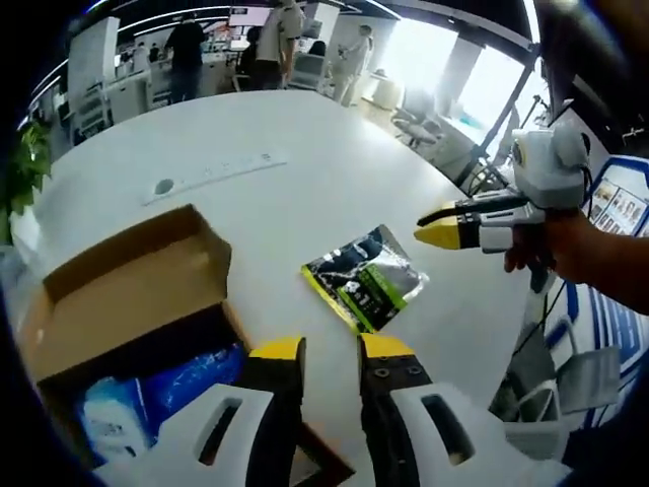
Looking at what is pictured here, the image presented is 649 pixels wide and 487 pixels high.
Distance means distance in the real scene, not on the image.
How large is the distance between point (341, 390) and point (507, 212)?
235mm

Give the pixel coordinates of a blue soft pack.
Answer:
(172, 391)

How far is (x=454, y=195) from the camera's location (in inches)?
20.46

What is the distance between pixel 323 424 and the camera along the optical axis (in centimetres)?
15.5

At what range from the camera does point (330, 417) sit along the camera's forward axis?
16.2cm

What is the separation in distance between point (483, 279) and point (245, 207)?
0.447m

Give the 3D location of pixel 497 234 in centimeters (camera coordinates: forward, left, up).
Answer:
(13.9, -13.6, 0.6)

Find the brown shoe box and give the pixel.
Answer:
(122, 304)

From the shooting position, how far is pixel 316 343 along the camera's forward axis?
21.1 cm

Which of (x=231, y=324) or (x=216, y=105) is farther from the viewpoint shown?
(x=216, y=105)

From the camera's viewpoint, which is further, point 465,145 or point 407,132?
point 407,132

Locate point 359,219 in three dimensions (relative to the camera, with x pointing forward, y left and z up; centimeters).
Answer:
(34.8, -4.4, 3.6)

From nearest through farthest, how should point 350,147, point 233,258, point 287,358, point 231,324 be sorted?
point 287,358, point 231,324, point 233,258, point 350,147

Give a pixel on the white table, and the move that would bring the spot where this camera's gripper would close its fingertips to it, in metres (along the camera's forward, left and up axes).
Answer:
[254, 203], offset (0.187, 0.119, 0.110)

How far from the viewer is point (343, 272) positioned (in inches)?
10.76

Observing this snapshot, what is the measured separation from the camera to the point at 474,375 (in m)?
0.214

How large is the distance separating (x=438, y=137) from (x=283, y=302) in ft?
8.653

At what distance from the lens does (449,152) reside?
6.105 ft

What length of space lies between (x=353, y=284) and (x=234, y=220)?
18.7cm

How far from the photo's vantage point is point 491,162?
550 millimetres

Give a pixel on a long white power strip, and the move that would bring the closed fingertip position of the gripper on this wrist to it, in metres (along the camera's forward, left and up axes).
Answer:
[218, 170], offset (0.215, 0.208, 0.181)
